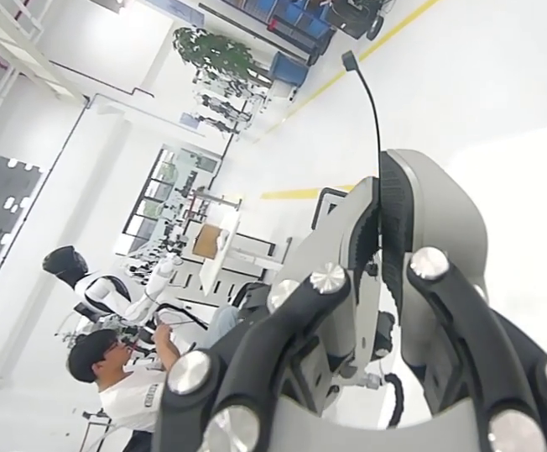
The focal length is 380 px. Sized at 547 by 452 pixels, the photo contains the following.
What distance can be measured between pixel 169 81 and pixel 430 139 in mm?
5869

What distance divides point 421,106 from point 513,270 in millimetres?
1956

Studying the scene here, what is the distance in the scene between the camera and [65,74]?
665.8cm

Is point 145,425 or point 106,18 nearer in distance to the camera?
point 145,425

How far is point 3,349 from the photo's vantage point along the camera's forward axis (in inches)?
254.56

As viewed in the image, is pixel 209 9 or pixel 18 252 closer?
pixel 209 9

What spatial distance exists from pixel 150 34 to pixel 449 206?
7680 mm

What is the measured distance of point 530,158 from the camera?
40.1 cm

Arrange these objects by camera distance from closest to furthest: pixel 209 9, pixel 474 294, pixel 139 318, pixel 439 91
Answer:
1. pixel 474 294
2. pixel 439 91
3. pixel 139 318
4. pixel 209 9

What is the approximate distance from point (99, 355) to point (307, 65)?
445.2cm

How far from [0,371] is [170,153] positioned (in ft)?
11.727

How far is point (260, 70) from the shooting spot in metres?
5.672

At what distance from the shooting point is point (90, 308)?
276.1cm

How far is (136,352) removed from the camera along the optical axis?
2641 millimetres

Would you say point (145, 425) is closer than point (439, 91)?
No

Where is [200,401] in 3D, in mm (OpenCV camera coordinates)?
(-11, 31, 78)

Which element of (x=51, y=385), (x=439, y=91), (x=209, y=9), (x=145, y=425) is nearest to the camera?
(x=439, y=91)

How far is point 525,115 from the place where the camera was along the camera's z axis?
1253 millimetres

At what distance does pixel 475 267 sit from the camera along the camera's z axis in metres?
0.089

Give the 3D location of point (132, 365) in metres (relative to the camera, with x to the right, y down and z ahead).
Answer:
(-0.701, 0.726, 2.471)

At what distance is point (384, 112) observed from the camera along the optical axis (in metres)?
2.533

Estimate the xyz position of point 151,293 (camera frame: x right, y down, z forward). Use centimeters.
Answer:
(-70.9, 39.7, 277.4)

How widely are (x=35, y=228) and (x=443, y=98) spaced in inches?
250.12
